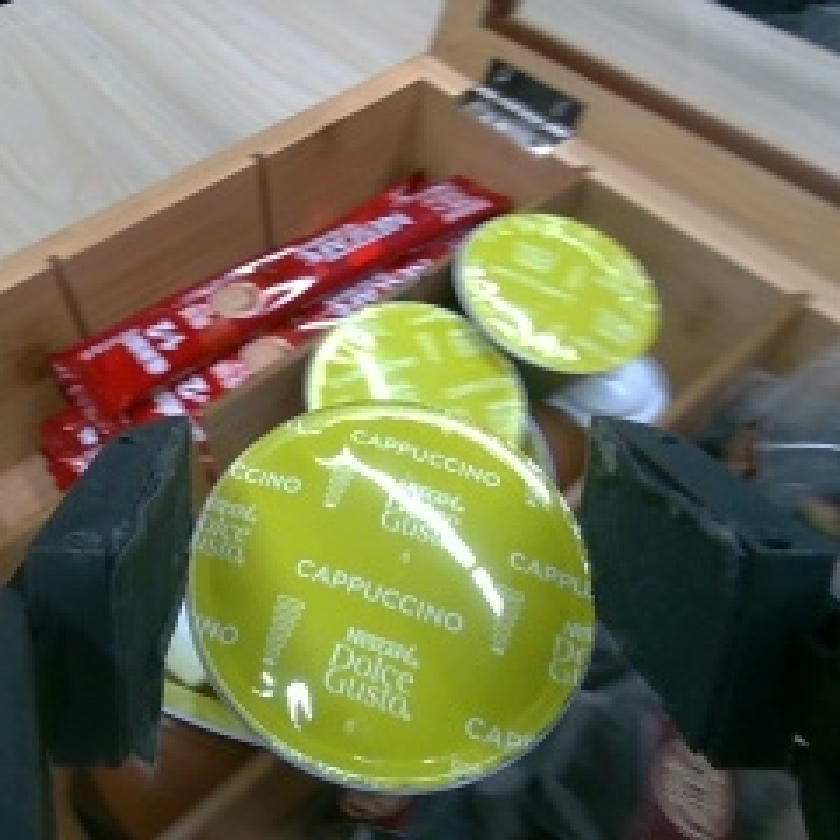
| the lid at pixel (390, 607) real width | 4.4 cm |
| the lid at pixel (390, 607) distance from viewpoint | 8.0 cm |
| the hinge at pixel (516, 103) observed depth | 24.5 cm |
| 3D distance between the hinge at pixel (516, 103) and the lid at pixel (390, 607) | 21.3 cm |
